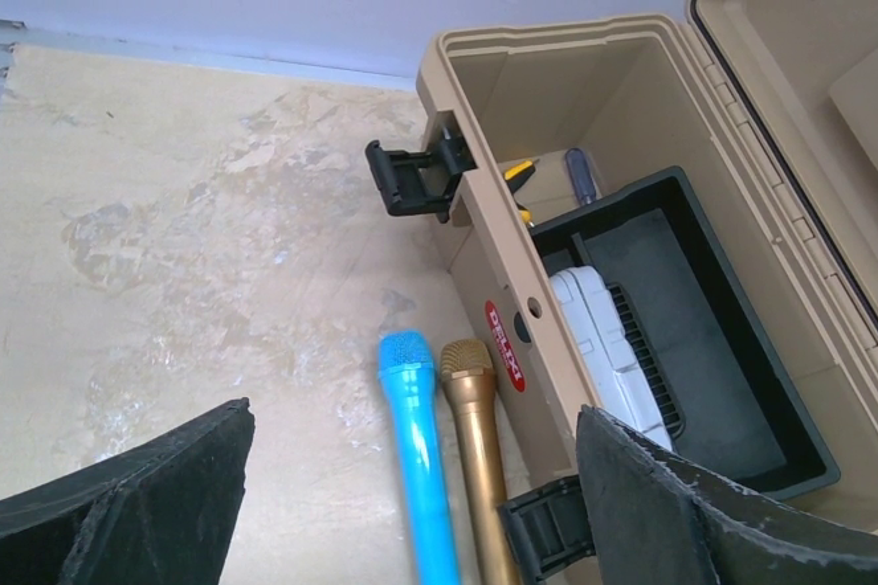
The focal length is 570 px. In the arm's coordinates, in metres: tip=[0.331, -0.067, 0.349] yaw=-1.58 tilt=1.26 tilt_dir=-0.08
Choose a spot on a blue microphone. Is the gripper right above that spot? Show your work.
Blue microphone: at (407, 373)
Where the gripper would land: (341, 516)
Error right in the picture: about 0.042 m
Error up in the picture: about 0.105 m
Picture right, in the arm's axes = (cos(yaw), sin(yaw)) = (cos(-1.58), sin(-1.58)) = (-0.009, -1.000)
Picture up, in the arm's axes = (-sin(yaw), cos(yaw)) = (1.000, -0.009)
Move = error right * picture right + error up * picture up = 0.042 * (-0.009, -1.000) + 0.105 * (1.000, -0.009) = (0.105, -0.043) m
Target = tip + move = (0.331, -0.067) + (0.105, -0.043) = (0.436, -0.110) m
Distance to move = sqrt(0.105^2 + (-0.043)^2) = 0.113 m
Lined up (within 0.02 m)? 0.113 >= 0.02, so no
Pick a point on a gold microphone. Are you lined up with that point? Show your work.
Gold microphone: at (466, 363)
Where the gripper would land: (341, 516)
Error right in the picture: about 0.093 m
Error up in the picture: about 0.120 m
Picture right, in the arm's axes = (cos(yaw), sin(yaw)) = (cos(-1.58), sin(-1.58)) = (-0.009, -1.000)
Picture up, in the arm's axes = (-sin(yaw), cos(yaw)) = (1.000, -0.009)
Move = error right * picture right + error up * picture up = 0.093 * (-0.009, -1.000) + 0.120 * (1.000, -0.009) = (0.119, -0.094) m
Target = tip + move = (0.331, -0.067) + (0.119, -0.094) = (0.450, -0.161) m
Distance to move = sqrt(0.119^2 + (-0.094)^2) = 0.152 m
Lined up (within 0.02 m)? 0.152 >= 0.02, so no
